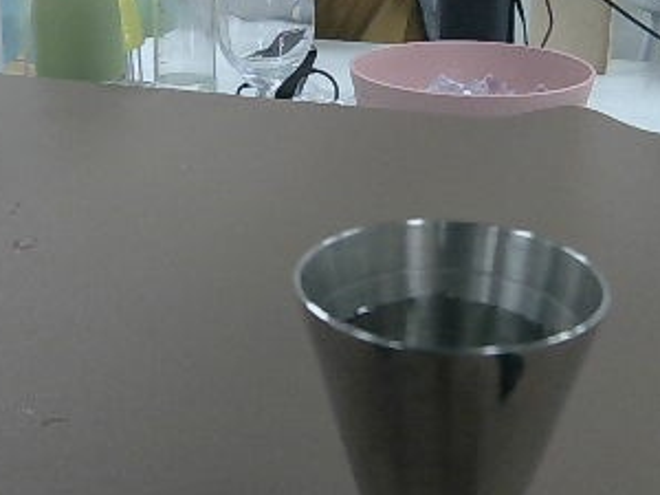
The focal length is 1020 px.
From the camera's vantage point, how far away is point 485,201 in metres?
0.52

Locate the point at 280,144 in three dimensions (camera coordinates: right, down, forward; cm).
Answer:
(-2.9, -6.2, 60.6)

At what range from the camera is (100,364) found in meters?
0.37

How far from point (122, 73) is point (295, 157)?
0.998 ft

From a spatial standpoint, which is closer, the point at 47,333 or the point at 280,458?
the point at 280,458

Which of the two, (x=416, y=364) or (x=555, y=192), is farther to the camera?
(x=555, y=192)

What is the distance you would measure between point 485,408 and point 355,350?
0.02 meters

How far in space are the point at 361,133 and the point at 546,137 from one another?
11.1 cm

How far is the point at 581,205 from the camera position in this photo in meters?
0.51

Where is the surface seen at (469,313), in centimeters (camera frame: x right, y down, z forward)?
(2.4, 1.1, 17.8)

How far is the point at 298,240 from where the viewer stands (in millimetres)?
472

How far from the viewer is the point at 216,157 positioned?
1.914 feet

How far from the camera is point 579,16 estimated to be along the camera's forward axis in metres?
1.19

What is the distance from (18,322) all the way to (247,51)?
39.9 centimetres

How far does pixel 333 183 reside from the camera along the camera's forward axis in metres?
0.54

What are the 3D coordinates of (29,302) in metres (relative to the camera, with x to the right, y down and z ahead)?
(-0.120, 0.022, 0.410)

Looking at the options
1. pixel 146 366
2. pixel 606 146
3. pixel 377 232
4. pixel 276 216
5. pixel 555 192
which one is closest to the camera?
pixel 377 232

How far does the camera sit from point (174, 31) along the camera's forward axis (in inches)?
37.02

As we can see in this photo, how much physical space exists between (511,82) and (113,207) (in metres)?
0.48

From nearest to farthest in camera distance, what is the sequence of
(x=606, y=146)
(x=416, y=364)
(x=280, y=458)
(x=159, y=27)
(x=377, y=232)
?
(x=416, y=364) → (x=377, y=232) → (x=280, y=458) → (x=606, y=146) → (x=159, y=27)

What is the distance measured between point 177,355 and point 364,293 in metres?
0.21

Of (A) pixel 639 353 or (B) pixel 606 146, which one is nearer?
(A) pixel 639 353

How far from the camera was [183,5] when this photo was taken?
0.93 m
